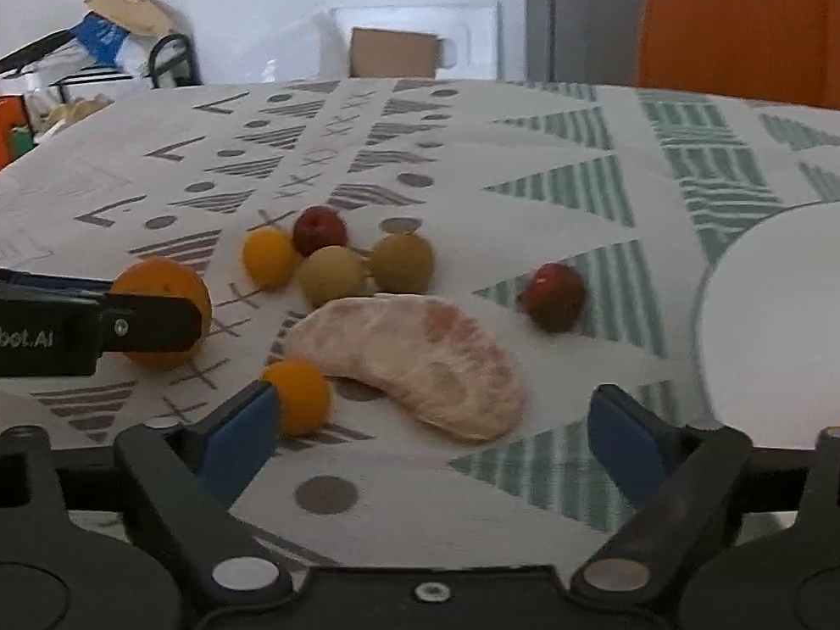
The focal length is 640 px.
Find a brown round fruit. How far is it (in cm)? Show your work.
Position in the image: (553, 298)
Edges: (536, 324), (575, 271)
Size in the image = sqrt((575 - 536)**2 + (324 - 271)**2) = 66 px
True size ~ 2.4 cm
Distance from the camera = focal length * true size / size in the image = 640 * 2.4 / 66 = 23.3 cm
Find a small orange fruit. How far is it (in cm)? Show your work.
Position in the image: (303, 390)
Edges: (287, 360), (312, 431)
Size in the image = sqrt((312 - 287)**2 + (431 - 360)**2) = 75 px
True size ~ 2.4 cm
Distance from the camera = focal length * true size / size in the image = 640 * 2.4 / 75 = 20.5 cm
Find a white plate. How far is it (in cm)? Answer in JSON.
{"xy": [821, 302], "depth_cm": 20.7}
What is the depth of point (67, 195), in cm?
35.6
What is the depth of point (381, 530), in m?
0.166
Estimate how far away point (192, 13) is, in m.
1.726
